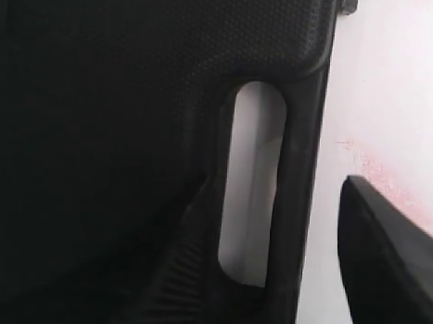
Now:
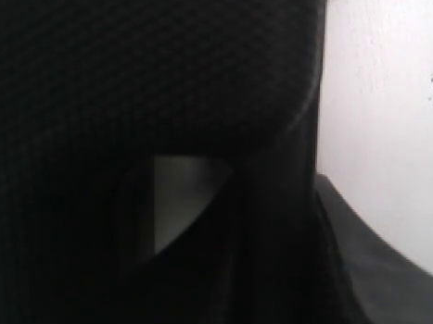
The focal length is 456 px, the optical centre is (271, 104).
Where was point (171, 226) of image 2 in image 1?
out of view
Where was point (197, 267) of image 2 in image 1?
on the gripper
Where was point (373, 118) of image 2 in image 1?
out of view
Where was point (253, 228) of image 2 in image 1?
on the gripper
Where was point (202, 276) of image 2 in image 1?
on the gripper
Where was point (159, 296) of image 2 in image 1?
on the gripper
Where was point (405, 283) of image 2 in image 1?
on the gripper
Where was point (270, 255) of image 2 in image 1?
on the gripper
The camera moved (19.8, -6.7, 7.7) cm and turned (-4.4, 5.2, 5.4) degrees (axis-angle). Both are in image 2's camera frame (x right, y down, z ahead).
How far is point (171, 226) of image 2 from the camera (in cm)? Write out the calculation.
Match in image 1: out of view, so can't triangulate
Estimated depth ≈ 12.4 cm
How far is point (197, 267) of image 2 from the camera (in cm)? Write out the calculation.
Match in image 1: it moves with the camera, so can't triangulate
Estimated depth ≈ 7.2 cm
